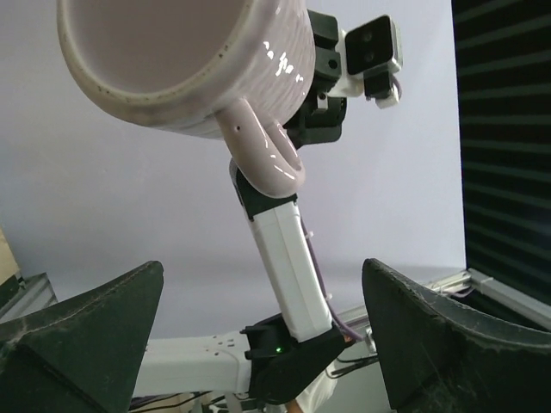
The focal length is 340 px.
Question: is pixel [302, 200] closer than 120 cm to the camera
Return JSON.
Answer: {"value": true}

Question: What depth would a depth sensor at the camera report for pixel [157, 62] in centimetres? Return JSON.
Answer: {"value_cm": 12.6}

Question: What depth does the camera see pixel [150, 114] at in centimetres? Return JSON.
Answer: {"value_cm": 12.8}

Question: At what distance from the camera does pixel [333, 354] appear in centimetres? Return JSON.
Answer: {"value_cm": 34.1}

